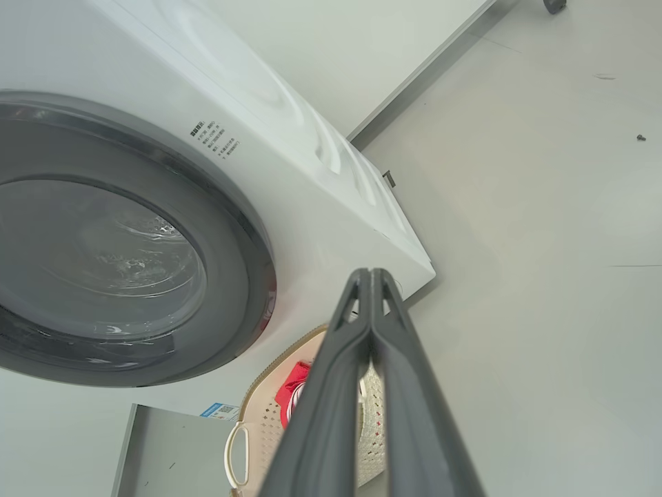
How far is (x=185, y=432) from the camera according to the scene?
1.08m

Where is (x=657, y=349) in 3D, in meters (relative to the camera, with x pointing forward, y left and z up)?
(0.351, -0.380, -0.117)

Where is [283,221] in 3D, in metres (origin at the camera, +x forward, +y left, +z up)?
(0.493, 0.068, 0.040)

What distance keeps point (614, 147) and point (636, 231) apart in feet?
0.57

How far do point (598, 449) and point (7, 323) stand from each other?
2.671 feet

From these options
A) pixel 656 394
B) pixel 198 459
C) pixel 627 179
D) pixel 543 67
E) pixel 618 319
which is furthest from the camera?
pixel 198 459

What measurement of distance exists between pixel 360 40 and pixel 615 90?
0.62m

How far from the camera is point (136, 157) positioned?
36.9 centimetres

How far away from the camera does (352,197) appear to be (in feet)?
1.82

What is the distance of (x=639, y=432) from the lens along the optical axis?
324 millimetres

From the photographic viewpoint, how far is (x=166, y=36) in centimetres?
40.7

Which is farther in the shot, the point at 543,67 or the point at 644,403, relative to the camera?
the point at 543,67

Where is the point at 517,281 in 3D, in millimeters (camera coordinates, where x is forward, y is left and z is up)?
(530, -303, -51)

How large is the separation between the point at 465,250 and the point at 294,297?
33.7 cm

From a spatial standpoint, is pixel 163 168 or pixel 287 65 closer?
pixel 163 168

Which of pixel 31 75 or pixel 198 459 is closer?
pixel 31 75

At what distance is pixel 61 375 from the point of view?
1.818 feet

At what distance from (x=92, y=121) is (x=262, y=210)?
0.20 metres

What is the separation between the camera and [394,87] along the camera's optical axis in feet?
3.35

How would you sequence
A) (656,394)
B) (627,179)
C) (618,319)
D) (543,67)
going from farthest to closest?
(543,67) > (627,179) > (618,319) > (656,394)

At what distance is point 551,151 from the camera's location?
61.4 centimetres

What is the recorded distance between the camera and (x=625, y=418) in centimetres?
34.0

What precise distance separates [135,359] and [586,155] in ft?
2.75
